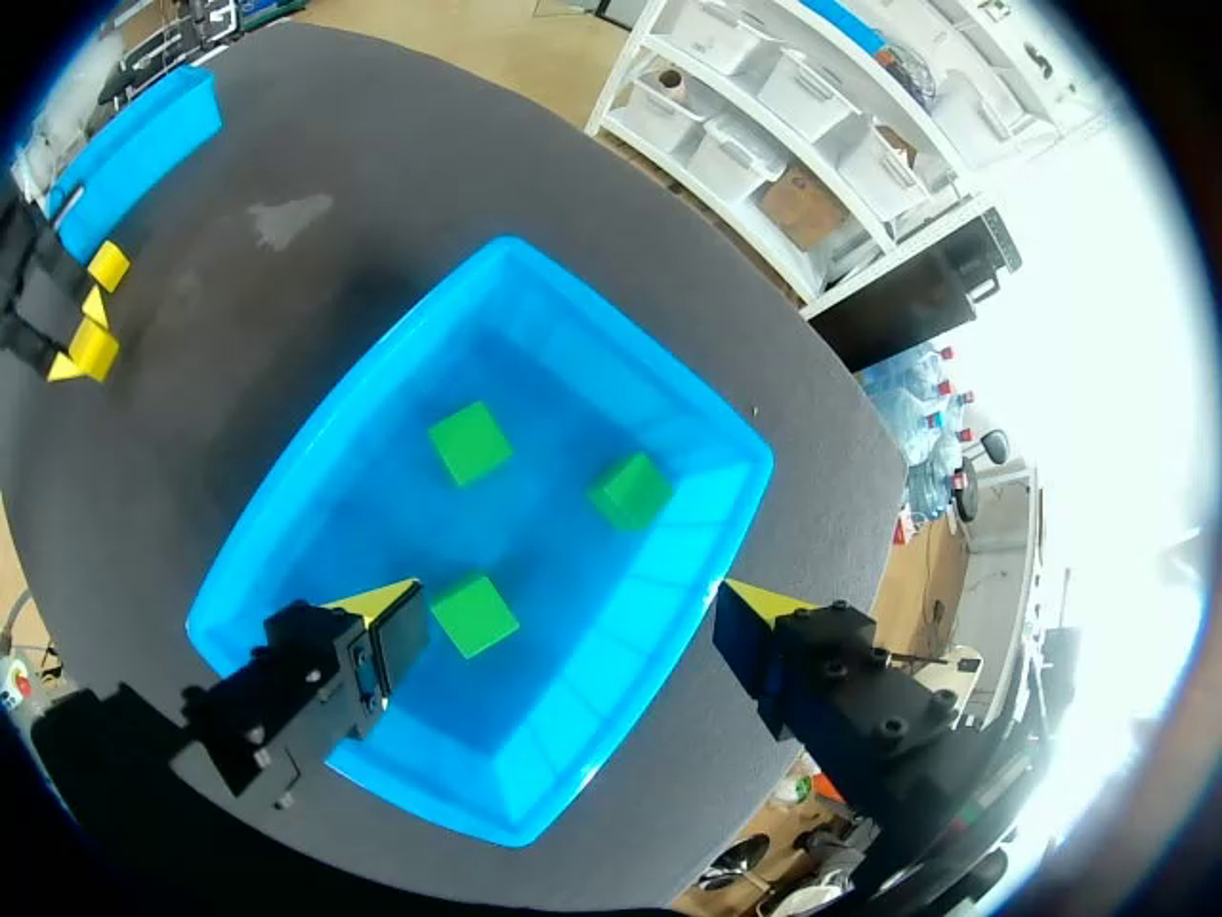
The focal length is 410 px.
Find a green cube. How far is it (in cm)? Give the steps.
Pixel: (468, 440)
Endpoints: (454, 415), (486, 472)
Apparent size = √((486 - 454)² + (472 - 415)²) = 65 px
True size ≈ 2.9 cm
Distance = focal length × true size / apparent size = 410 × 2.9 / 65 = 18.3 cm
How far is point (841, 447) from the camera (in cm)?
29.8
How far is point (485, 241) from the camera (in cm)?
23.5
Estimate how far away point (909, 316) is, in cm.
106.7
